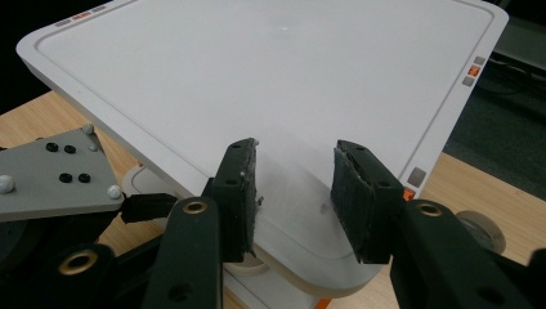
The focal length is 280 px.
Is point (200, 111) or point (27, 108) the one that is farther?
point (27, 108)

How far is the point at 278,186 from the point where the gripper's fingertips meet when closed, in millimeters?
9

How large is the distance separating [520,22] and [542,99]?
536 millimetres

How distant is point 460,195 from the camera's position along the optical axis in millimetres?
309

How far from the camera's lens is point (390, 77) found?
161 millimetres

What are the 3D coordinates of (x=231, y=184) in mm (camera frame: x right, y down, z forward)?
(-10, 8, 71)

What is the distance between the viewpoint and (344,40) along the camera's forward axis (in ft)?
0.611

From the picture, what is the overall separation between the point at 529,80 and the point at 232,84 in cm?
200.3

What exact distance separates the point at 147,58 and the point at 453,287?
0.596ft

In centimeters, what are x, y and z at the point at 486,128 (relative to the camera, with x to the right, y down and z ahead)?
(98.7, -12.1, 128.4)

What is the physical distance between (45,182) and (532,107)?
1896mm

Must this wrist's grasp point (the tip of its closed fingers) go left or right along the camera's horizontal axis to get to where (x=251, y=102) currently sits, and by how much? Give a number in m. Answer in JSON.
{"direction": "left", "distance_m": 0.020}

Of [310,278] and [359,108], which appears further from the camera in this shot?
[359,108]

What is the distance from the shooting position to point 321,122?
5.40 inches

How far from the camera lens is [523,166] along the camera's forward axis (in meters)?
1.152

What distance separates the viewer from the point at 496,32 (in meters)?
0.192

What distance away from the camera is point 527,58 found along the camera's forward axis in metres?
1.180

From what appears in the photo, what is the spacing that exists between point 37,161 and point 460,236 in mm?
159

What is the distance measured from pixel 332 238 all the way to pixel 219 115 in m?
0.080

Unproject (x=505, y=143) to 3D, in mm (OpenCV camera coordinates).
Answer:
(1029, -47, 1227)

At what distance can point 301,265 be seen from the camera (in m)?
0.093

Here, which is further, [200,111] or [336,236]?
[200,111]

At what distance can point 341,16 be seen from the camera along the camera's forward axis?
20.7cm

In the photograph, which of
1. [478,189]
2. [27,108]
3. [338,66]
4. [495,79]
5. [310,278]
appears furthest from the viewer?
[495,79]

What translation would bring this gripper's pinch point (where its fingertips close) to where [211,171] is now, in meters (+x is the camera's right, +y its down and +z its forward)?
(-0.034, 0.001, 0.004)

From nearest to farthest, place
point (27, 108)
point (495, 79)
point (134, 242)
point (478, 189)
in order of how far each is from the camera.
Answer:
point (134, 242) < point (478, 189) < point (27, 108) < point (495, 79)

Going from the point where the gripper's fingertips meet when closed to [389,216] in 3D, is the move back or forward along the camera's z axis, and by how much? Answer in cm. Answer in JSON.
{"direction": "back", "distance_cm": 4.3}
